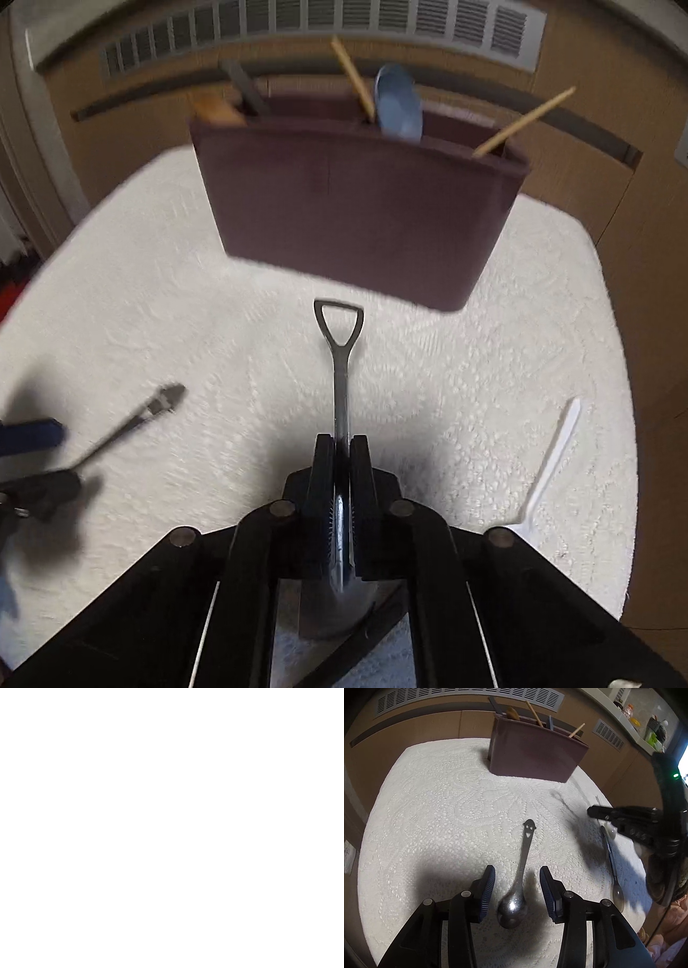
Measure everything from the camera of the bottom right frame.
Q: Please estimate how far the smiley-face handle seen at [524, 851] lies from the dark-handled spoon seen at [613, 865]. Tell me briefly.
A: Roughly 0.179 metres in a straight line.
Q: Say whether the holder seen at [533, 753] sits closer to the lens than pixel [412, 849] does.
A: No.
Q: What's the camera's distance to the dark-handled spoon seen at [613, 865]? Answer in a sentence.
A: It's roughly 0.196 metres from the lens.
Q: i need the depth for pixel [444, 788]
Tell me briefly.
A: Approximately 0.185 metres.
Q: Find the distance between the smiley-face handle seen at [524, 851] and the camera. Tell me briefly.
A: Roughly 0.165 metres from the viewpoint.
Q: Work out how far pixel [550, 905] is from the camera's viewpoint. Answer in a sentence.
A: Its depth is about 0.075 metres.
